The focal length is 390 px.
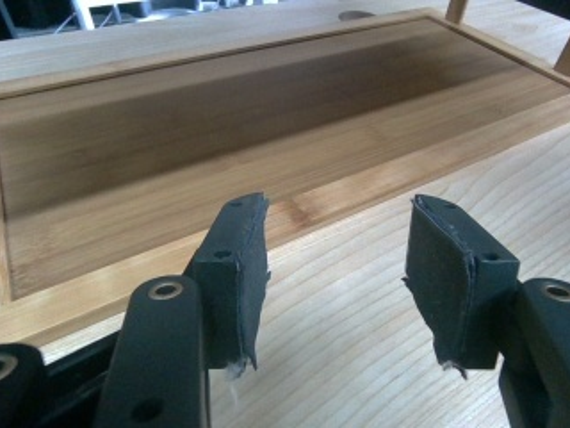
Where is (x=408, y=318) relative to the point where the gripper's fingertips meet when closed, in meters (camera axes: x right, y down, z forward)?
(0.042, 0.040, 0.062)

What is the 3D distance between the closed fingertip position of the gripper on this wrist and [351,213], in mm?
108

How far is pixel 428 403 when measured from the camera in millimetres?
149

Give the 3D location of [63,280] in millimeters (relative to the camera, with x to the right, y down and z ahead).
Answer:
(-101, 31, 181)

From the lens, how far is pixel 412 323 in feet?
0.567

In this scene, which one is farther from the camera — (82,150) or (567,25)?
(567,25)

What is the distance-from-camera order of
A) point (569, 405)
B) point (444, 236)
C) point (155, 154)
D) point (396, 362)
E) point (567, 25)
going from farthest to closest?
point (567, 25) → point (155, 154) → point (396, 362) → point (444, 236) → point (569, 405)

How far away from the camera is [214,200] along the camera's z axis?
0.724 ft

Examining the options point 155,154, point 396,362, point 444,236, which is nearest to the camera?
point 444,236

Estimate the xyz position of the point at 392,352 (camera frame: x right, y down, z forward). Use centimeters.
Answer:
(4.6, 5.9, 16.4)

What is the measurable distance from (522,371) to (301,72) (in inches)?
12.05

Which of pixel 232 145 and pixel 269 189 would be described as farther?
pixel 232 145

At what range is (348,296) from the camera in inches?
7.18

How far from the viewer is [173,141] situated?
0.844ft

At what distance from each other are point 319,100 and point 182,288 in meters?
0.252

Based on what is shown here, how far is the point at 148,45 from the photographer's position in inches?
14.57

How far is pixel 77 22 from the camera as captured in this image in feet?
5.257

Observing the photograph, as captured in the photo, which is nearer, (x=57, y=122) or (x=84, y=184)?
(x=84, y=184)

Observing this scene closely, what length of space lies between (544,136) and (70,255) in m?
0.323

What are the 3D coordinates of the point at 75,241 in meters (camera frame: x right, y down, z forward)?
(-0.104, 0.014, 0.197)

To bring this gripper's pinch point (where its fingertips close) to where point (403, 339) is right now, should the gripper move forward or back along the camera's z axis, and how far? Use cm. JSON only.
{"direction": "forward", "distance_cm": 5.5}

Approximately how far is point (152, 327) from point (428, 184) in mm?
212

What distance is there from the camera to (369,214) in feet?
0.722

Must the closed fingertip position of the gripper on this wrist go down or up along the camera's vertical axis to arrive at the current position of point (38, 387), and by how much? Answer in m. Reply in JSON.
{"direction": "down", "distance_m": 0.017}

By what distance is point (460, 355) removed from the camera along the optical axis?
7.7 centimetres

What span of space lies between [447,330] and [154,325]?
59 millimetres

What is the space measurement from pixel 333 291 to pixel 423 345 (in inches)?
1.81
